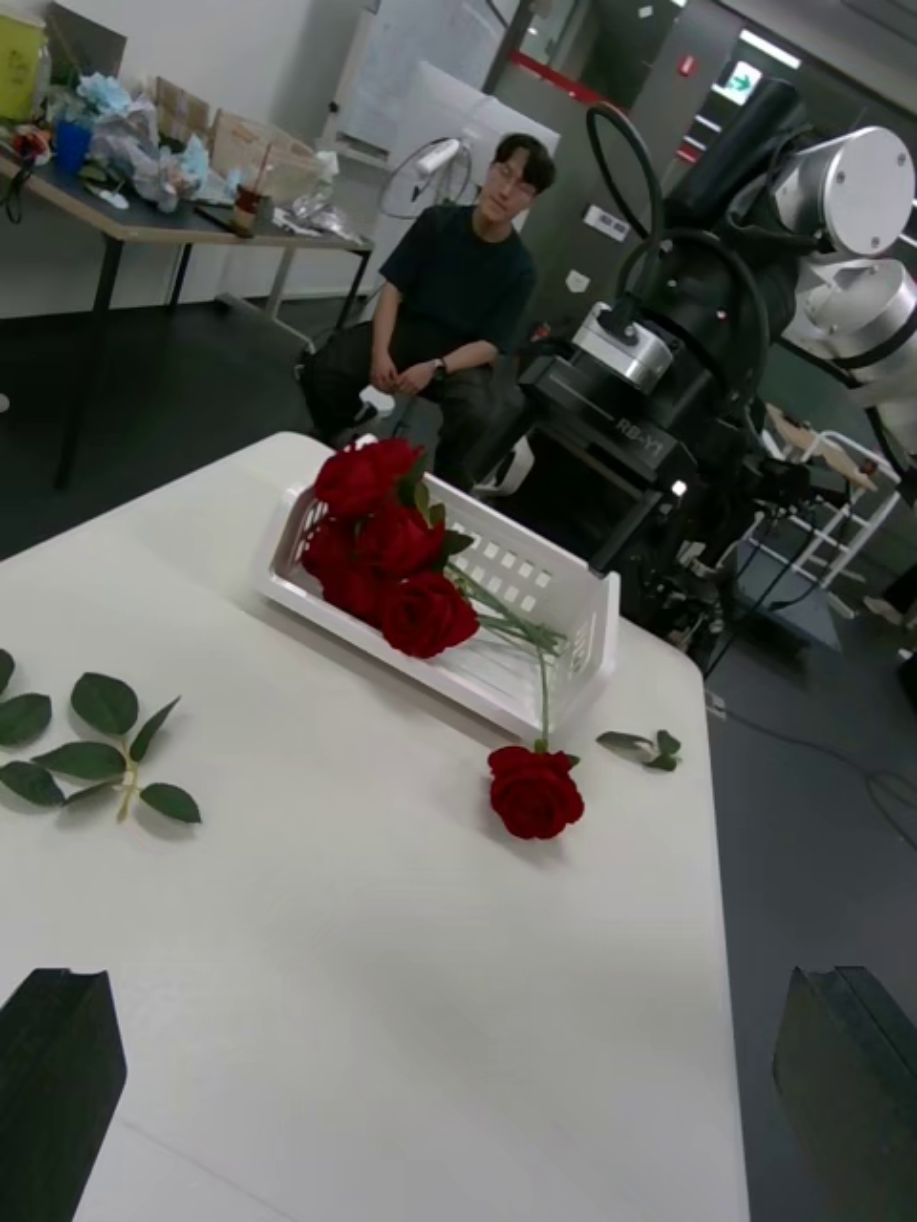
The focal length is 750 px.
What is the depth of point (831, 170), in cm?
41.3
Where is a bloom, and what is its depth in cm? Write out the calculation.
Position in the image: (530, 795)
Edge pixels: (491, 795), (577, 791)
Span in pixels = √((577 − 491)² + (795 − 791)²) = 86 px
True span ≈ 7.4 cm
Depth = focal length × true span ÷ span in pixels = 750 × 7.4 ÷ 86 = 64.5 cm
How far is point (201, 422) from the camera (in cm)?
268.3
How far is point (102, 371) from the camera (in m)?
2.646
